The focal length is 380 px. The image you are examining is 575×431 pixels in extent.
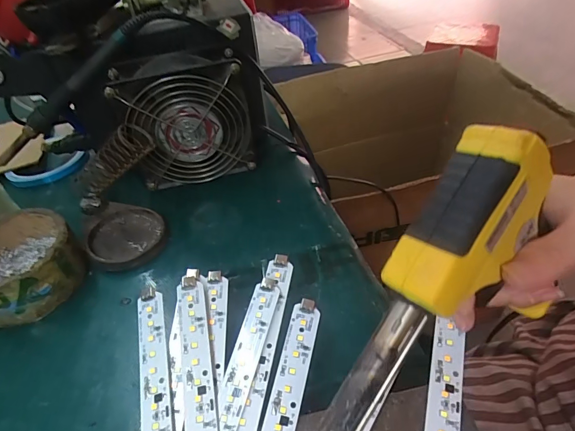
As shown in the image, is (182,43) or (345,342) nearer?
(345,342)

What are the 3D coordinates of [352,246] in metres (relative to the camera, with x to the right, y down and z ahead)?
(0.054, 0.026, 0.316)

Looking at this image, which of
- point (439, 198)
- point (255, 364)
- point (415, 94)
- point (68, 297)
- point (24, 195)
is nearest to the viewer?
point (439, 198)

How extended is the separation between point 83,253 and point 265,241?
0.153 meters

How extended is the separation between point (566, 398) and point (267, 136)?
1.113ft

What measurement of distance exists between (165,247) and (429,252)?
24.4cm

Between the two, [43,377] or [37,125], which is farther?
[37,125]

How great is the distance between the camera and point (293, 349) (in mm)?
227

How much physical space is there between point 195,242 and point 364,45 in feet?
5.032

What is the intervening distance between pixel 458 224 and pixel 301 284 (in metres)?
0.159

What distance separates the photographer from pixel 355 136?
92.7 cm

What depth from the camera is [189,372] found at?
0.706ft

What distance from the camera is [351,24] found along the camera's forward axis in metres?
1.407

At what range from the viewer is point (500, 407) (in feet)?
0.996

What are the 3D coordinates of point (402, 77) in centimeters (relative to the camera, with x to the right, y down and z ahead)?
(24.9, -29.9, 82.0)

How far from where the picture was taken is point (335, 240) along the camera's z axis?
12.63 inches

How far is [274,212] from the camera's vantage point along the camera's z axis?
1.169 ft

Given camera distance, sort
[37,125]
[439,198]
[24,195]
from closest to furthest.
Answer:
[439,198] → [37,125] → [24,195]

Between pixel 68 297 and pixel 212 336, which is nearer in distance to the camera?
pixel 212 336

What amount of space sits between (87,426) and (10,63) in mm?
292

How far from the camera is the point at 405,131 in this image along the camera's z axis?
942mm

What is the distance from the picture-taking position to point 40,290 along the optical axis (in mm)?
278

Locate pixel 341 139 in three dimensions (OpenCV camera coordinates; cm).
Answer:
(13.2, -18.6, 92.4)
